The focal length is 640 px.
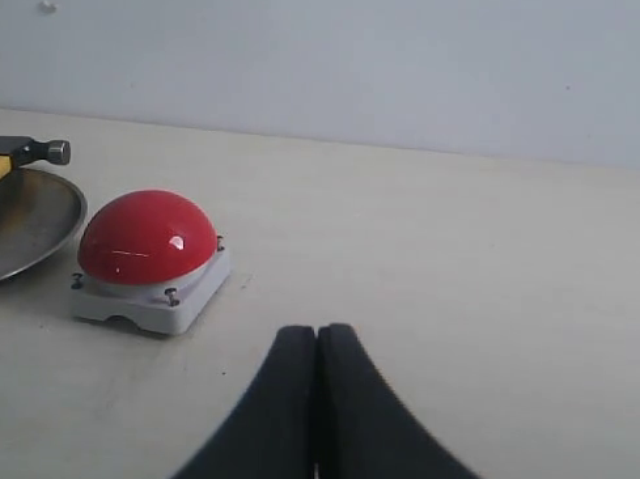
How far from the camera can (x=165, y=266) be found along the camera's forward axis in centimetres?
42.0

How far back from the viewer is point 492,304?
0.47 m

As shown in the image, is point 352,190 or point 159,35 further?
point 159,35

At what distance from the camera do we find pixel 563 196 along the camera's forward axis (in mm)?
613

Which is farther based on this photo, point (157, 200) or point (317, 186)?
point (317, 186)

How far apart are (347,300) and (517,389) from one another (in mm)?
130

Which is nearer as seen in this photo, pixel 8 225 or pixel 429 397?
pixel 429 397

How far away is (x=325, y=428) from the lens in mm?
100

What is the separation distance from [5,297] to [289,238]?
0.712 ft

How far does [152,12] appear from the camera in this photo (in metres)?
0.69

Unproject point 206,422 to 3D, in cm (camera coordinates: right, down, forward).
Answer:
(-6.4, 10.3, 37.3)

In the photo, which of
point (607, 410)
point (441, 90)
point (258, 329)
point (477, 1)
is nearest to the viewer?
point (607, 410)

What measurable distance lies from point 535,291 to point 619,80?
10.63 inches

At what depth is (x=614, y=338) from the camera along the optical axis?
0.44 m

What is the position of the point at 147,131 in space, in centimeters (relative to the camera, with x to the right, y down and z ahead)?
(-20.1, -12.5, 74.1)

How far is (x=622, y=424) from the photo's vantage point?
37.7 centimetres

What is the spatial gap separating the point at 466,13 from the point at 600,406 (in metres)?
0.39

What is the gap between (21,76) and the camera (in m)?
0.77

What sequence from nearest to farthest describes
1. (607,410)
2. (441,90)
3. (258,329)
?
(607,410)
(258,329)
(441,90)

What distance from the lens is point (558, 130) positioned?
0.66 metres

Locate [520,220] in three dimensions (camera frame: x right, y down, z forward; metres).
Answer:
(0.176, -0.017, 0.572)

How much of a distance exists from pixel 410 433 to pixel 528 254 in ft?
1.53

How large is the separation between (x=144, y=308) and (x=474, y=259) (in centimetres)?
25.5
